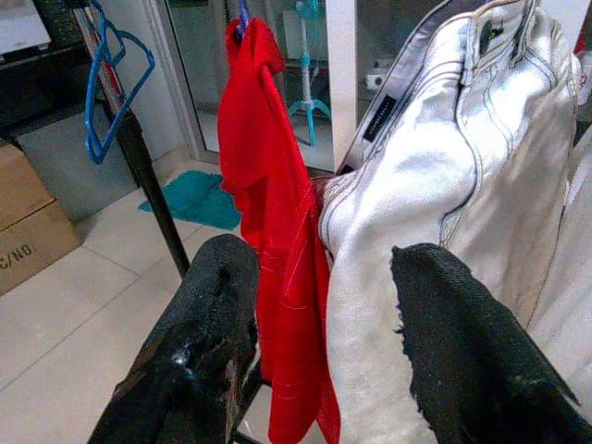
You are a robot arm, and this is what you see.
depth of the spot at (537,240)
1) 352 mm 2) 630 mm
1
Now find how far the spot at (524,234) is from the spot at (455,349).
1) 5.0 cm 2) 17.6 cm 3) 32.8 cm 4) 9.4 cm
3
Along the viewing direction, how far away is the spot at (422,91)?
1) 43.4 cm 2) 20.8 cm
2
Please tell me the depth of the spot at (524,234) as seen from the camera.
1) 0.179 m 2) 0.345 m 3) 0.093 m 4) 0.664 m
2
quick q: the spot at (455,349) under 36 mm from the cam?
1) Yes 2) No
2
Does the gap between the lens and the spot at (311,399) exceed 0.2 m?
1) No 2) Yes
2
